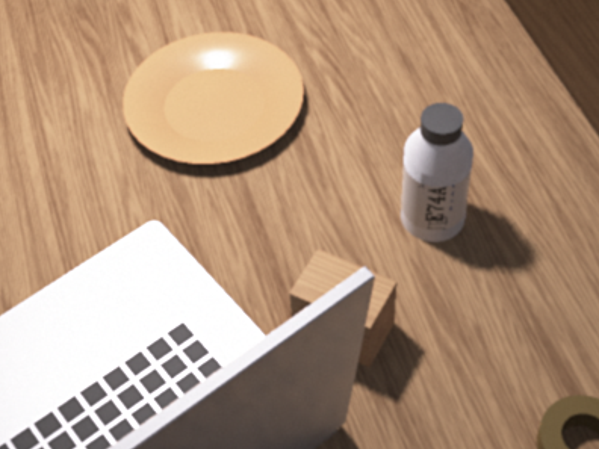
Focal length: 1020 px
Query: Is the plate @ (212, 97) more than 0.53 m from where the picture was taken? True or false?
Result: True.
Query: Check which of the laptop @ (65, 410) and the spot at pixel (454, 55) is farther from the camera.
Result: The spot at pixel (454, 55).
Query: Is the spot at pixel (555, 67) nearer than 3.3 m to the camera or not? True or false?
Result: True.
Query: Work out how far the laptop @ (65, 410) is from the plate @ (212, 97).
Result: 0.322 m.
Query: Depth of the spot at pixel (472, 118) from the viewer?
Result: 0.880 m.
